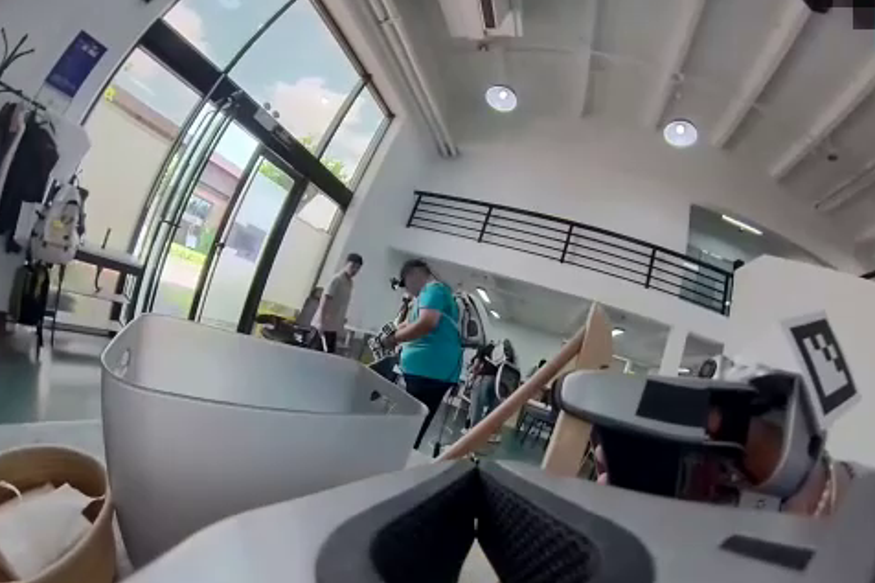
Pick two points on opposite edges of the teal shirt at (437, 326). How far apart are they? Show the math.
Physical size ~ 60.7 cm
Edges: (428, 376), (445, 286)
Size in the image = sqrt((445 - 428)**2 + (376 - 286)**2) = 92 px
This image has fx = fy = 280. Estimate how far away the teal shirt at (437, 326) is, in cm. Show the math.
Depth = focal length * physical size / size in the image = 280 * 60.7 / 92 = 184.7 cm
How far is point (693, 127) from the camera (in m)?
2.909
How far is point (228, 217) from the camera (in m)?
2.433
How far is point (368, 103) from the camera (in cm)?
378.2
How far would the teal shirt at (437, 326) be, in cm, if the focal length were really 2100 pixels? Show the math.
Depth = focal length * physical size / size in the image = 2100 * 60.7 / 92 = 1385.5 cm
